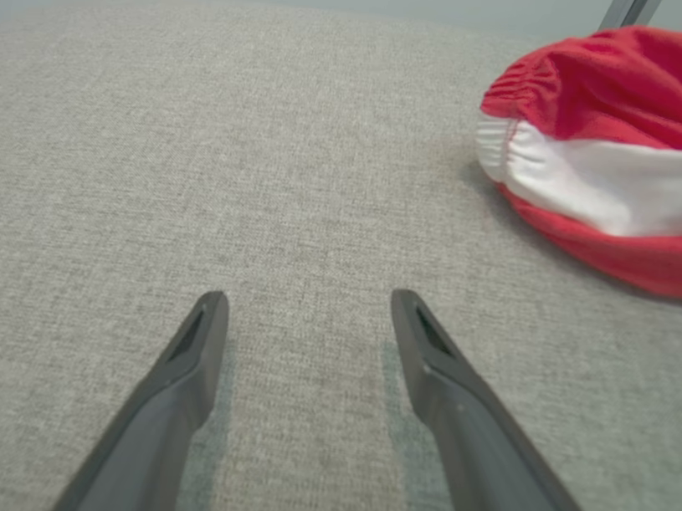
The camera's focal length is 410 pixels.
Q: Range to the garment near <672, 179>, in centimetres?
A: About 11.6 cm.
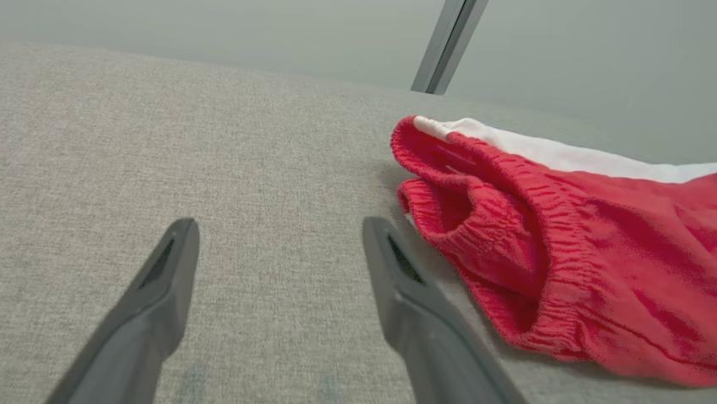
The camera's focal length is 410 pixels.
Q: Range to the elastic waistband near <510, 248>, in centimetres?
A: About 17.5 cm.
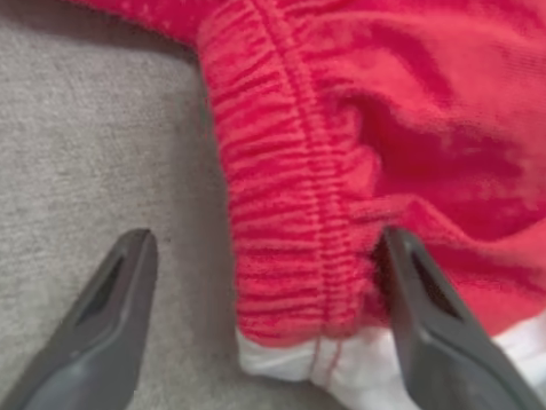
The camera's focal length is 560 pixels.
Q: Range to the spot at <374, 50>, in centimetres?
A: About 9.6 cm.
